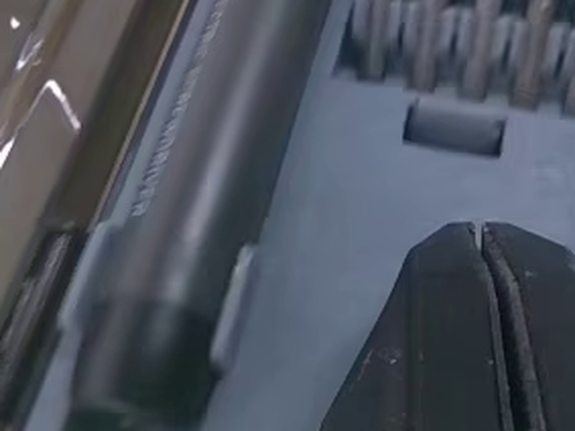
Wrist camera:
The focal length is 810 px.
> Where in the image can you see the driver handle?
(230, 127)
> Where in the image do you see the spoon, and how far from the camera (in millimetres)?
Not in this picture
